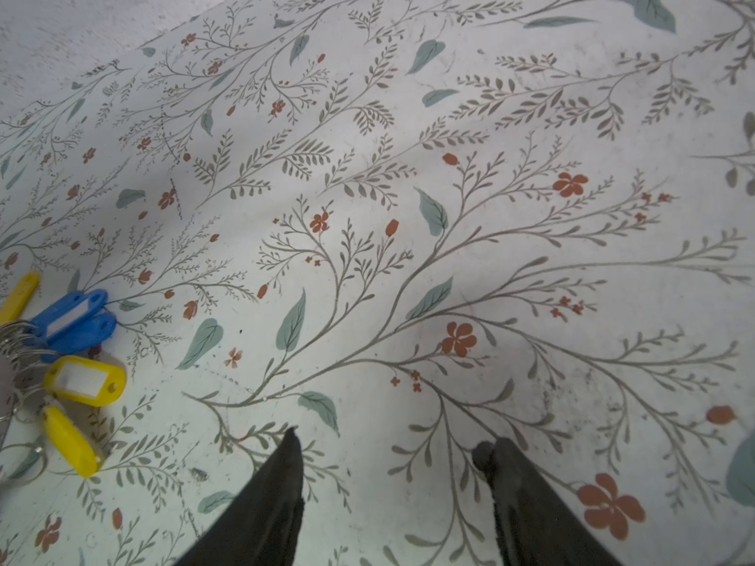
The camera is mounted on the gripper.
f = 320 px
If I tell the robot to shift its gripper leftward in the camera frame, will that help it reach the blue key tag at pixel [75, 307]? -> yes
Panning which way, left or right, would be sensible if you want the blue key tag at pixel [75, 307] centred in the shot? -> left
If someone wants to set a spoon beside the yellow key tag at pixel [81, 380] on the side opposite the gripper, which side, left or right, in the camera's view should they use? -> left
